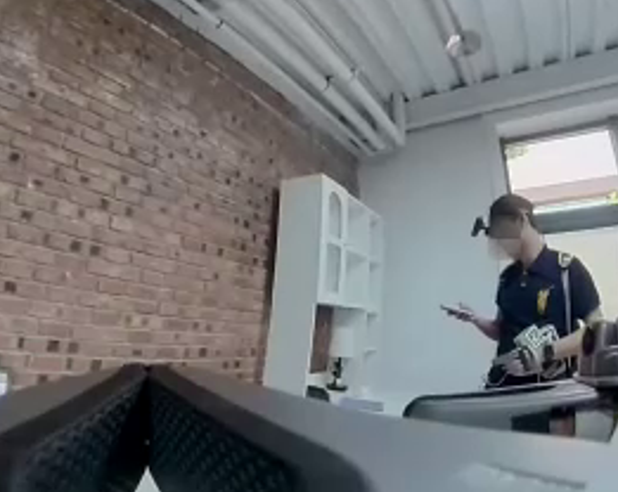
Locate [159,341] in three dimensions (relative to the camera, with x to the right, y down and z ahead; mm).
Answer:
(-547, 389, 1307)

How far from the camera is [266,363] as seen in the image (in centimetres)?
182.3

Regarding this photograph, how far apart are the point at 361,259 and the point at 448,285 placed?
77.4 centimetres

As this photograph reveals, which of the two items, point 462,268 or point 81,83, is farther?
point 462,268

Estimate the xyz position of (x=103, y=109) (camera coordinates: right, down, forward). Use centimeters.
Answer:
(-69.8, -49.1, 106.9)

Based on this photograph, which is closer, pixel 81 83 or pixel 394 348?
pixel 81 83

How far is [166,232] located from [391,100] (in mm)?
2288

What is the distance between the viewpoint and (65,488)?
0.060 metres

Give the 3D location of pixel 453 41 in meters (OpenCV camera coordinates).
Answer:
(0.793, -0.970, 1.753)

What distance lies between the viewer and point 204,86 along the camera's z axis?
5.127ft

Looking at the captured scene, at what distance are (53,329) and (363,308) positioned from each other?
5.866ft

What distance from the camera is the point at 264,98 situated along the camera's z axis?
200.1cm

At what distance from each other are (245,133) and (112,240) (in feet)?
3.202

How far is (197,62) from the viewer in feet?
5.000

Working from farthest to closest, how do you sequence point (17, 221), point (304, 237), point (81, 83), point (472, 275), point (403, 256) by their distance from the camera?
1. point (403, 256)
2. point (472, 275)
3. point (304, 237)
4. point (81, 83)
5. point (17, 221)

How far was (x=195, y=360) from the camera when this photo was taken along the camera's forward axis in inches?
58.27

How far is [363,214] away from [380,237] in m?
0.368

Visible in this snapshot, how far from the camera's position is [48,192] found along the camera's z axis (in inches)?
35.27

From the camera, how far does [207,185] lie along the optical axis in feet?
5.082

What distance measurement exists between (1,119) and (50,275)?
527 mm

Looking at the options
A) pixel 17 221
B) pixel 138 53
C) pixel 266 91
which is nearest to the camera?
pixel 17 221

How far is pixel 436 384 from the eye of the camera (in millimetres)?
2613

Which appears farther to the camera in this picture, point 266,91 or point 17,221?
point 266,91
